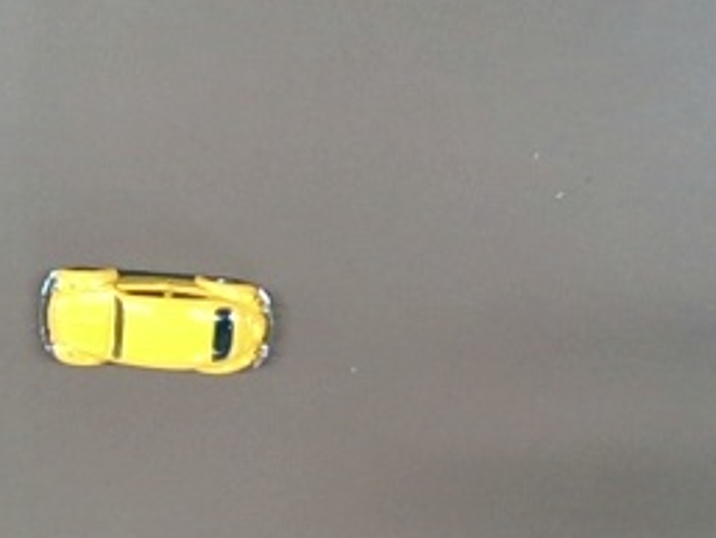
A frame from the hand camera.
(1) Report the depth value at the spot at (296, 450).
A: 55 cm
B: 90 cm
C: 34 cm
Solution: A
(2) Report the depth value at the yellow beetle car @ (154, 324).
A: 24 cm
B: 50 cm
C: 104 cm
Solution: B
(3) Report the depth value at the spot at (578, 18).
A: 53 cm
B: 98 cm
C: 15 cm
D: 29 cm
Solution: A
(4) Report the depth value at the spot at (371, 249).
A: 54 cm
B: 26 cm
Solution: A
